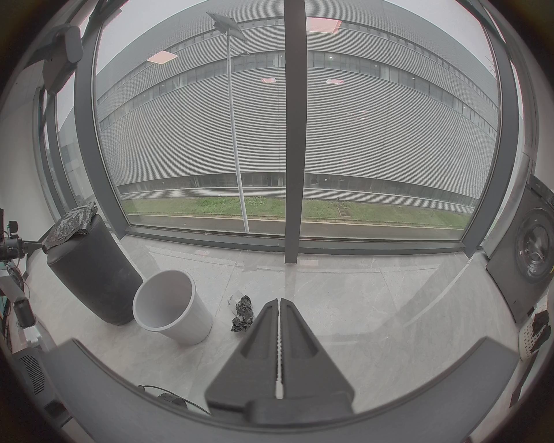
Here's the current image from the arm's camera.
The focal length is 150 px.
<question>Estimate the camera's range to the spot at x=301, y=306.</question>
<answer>22.7 in</answer>
